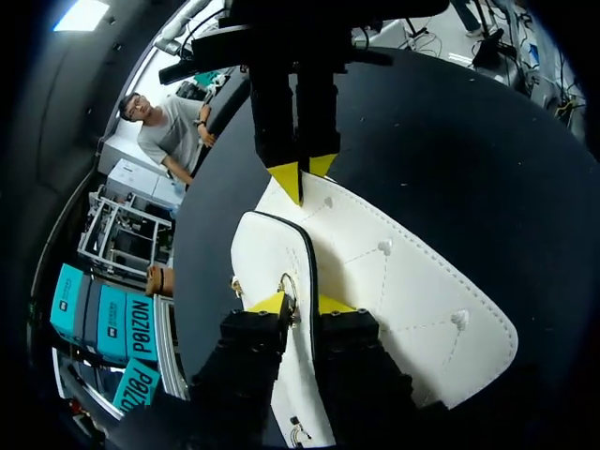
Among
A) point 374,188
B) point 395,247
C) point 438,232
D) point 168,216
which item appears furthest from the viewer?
point 168,216

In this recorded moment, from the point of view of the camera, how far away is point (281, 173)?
4.89 inches

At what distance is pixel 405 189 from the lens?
0.133 meters

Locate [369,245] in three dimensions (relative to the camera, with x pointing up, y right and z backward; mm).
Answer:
(-11, 37, -99)

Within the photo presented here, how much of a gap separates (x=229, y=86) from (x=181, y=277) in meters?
1.231

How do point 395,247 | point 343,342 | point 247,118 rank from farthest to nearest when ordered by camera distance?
point 247,118 > point 395,247 > point 343,342

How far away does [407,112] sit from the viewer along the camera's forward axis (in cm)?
14.5

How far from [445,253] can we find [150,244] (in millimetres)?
3666

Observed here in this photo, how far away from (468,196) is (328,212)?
0.328 feet

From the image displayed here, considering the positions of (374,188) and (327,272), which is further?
(374,188)

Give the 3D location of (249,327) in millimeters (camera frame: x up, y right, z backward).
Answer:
(-43, -20, -72)

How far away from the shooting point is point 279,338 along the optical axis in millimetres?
71

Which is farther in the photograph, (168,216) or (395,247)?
(168,216)

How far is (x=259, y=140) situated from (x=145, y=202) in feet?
14.036

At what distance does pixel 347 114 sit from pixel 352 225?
0.512ft

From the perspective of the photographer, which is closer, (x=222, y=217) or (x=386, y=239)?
(x=386, y=239)

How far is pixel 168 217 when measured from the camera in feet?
10.740

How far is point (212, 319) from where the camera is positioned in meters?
0.265

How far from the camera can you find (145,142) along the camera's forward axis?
98.6 centimetres

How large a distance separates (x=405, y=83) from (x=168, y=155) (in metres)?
1.472

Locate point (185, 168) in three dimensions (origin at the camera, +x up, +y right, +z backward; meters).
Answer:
(0.410, -0.849, -1.260)

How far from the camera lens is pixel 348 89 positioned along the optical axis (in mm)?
211

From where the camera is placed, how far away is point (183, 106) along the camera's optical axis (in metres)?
1.067
